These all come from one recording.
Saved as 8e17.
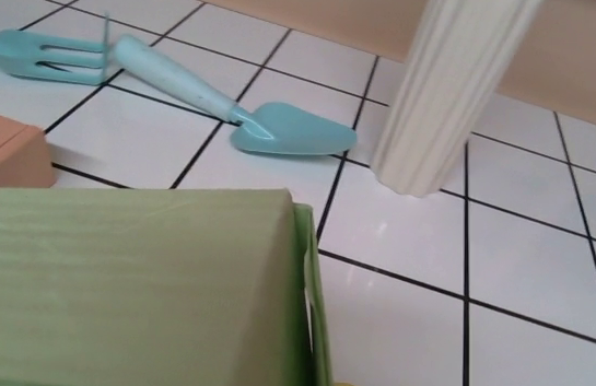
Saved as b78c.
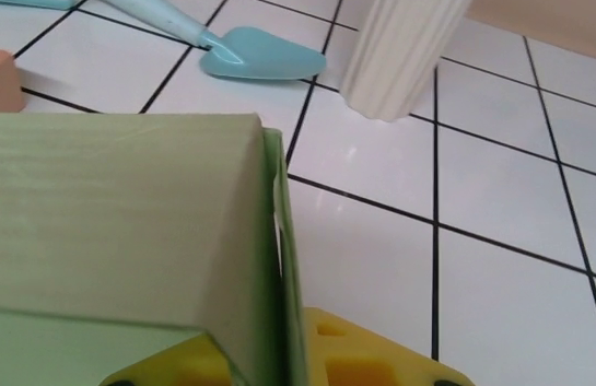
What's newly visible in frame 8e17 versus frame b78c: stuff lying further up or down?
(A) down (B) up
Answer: (B) up
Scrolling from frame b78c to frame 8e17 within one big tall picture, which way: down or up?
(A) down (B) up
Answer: (B) up
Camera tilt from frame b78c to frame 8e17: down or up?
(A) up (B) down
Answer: (A) up
